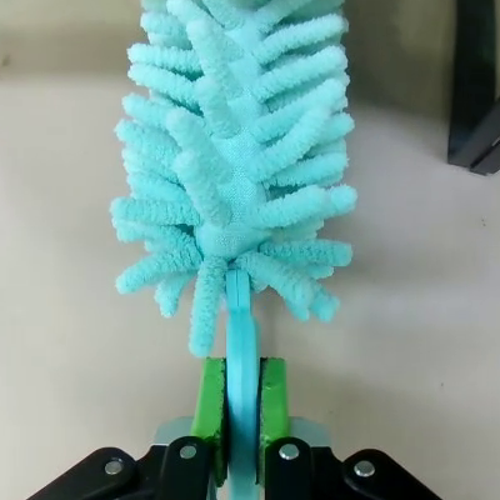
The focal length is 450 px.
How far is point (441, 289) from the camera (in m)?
0.187
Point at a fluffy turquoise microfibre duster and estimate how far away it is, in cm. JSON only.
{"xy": [235, 160], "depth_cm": 11.2}
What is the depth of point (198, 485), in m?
0.087
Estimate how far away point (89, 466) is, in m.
0.092
